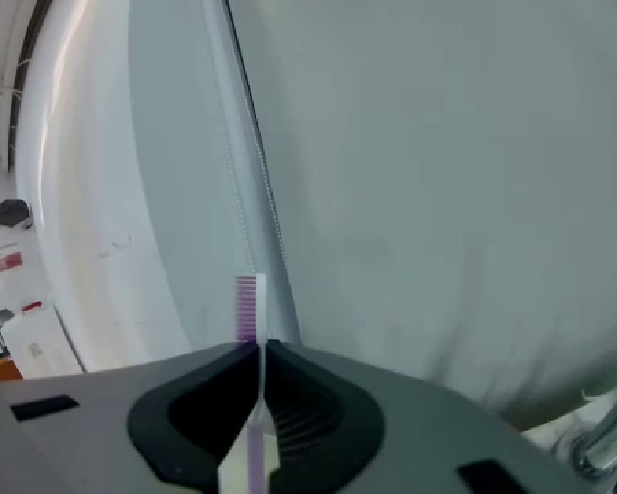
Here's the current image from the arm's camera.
Q: camera to the spot at pixel (104, 273) distance pls
(A) 18.0 cm
(B) 83.1 cm
(C) 30.0 cm
(D) 49.9 cm
A: (A) 18.0 cm
Q: camera to the spot at pixel (248, 66) distance pls
(A) 48.0 cm
(B) 221.3 cm
(C) 103.1 cm
(D) 22.4 cm
A: (D) 22.4 cm
Q: camera to the spot at pixel (446, 172) distance pls
(A) 29.2 cm
(B) 41.1 cm
(C) 57.8 cm
(D) 20.8 cm
A: (D) 20.8 cm
Q: camera to the spot at pixel (155, 92) distance pls
(A) 27.4 cm
(B) 12.8 cm
A: (B) 12.8 cm
Q: camera to the spot at pixel (421, 294) distance pls
(A) 38.5 cm
(B) 24.5 cm
A: (B) 24.5 cm
Q: camera to the spot at pixel (96, 228) distance pls
(A) 9.0 cm
(B) 16.4 cm
(C) 55.0 cm
(D) 30.1 cm
A: (B) 16.4 cm
Q: So how far away from us is the spot at pixel (184, 346) in this picture?
(A) 30.9 cm
(B) 21.7 cm
(C) 15.2 cm
(D) 10.7 cm
A: (C) 15.2 cm
Q: If I drew a straight line from the spot at pixel (248, 66) to the spot at pixel (104, 273), how long would it be?
(A) 34.1 cm
(B) 59.5 cm
A: (A) 34.1 cm
